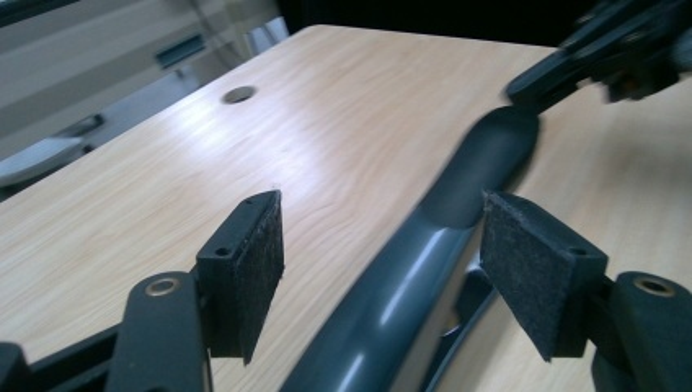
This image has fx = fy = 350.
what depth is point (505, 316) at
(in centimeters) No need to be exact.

21 cm

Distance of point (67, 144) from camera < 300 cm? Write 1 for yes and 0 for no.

1

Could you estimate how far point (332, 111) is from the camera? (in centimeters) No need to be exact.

42 cm

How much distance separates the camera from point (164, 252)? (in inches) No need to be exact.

12 in

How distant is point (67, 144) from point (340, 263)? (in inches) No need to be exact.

71 in

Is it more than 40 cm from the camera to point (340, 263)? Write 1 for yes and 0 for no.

0

